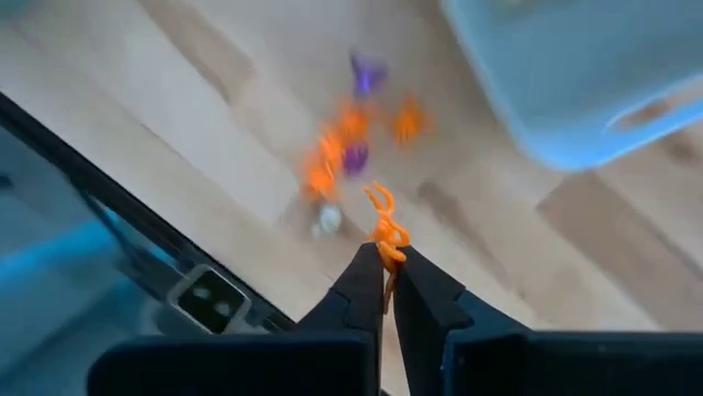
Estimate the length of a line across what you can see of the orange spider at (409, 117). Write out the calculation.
Actual size ≈ 2.0 cm
Opposite edges: (392, 129), (421, 110)
Size in pixels = √((421 - 392)² + (129 - 110)²) = 35 px
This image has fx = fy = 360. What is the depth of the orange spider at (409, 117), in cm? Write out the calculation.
Depth = focal length × actual size / size in pixels = 360 × 2.0 / 35 = 20.6 cm
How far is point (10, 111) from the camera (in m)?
0.248
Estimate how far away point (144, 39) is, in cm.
22.2
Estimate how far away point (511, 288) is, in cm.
24.8
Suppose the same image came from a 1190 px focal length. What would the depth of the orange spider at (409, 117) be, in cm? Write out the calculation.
Depth = focal length × actual size / size in pixels = 1190 × 2.0 / 35 = 68.0 cm
